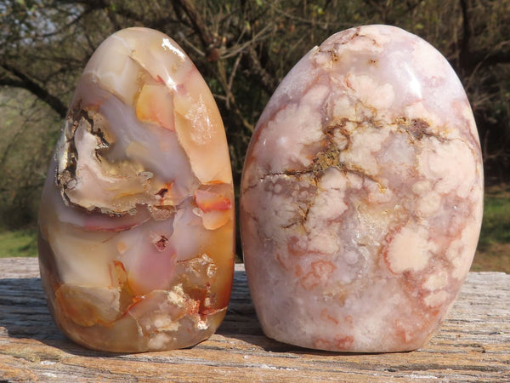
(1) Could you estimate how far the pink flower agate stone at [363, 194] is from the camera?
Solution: The camera is 312 mm from the pink flower agate stone at [363, 194].
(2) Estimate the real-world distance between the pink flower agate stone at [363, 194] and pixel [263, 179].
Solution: Approximately 40 mm.
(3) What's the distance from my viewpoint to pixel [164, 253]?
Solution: The depth is 316 mm.
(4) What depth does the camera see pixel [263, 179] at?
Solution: I'd say 326 mm.
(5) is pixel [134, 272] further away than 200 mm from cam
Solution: yes
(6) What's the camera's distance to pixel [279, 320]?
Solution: Estimated at 328 mm.
